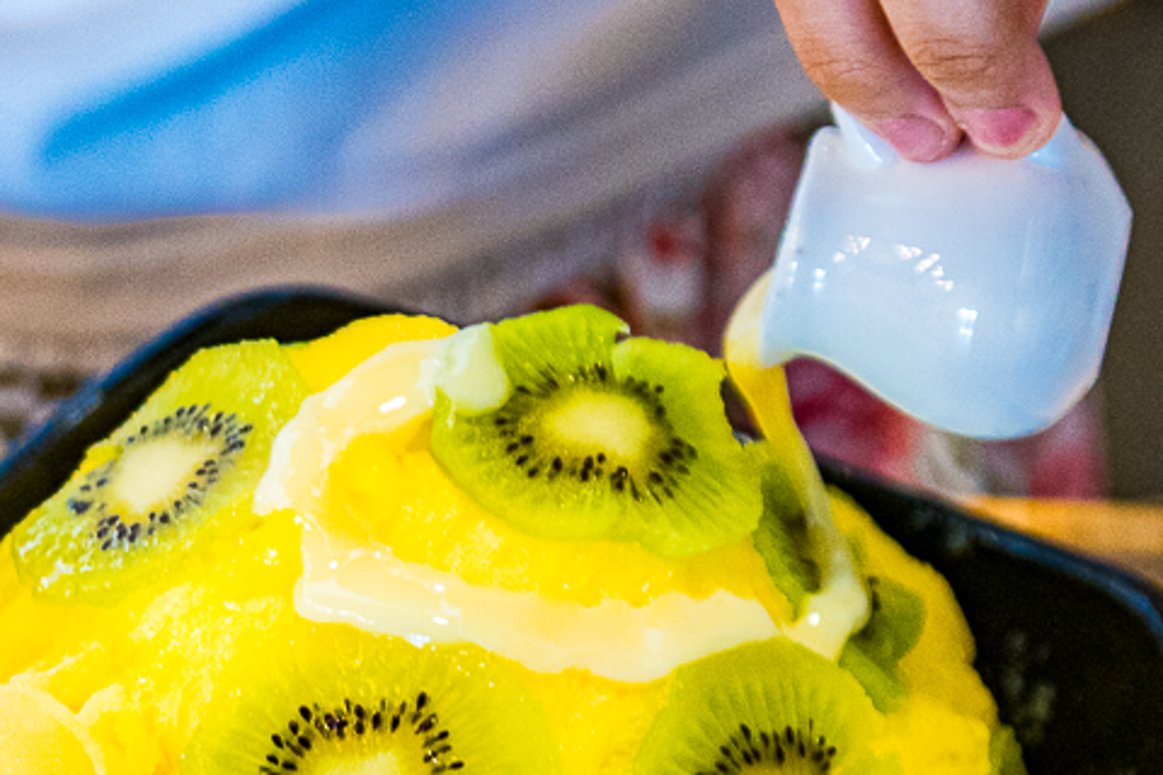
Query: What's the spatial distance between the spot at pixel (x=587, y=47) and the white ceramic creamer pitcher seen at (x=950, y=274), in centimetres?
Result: ~14.6 cm
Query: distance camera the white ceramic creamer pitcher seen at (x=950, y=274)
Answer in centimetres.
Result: ~37.6 cm
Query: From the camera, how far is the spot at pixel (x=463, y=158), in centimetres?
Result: ~51.7 cm
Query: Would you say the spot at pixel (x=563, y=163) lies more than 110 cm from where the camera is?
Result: no
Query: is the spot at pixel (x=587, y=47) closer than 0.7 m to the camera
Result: yes
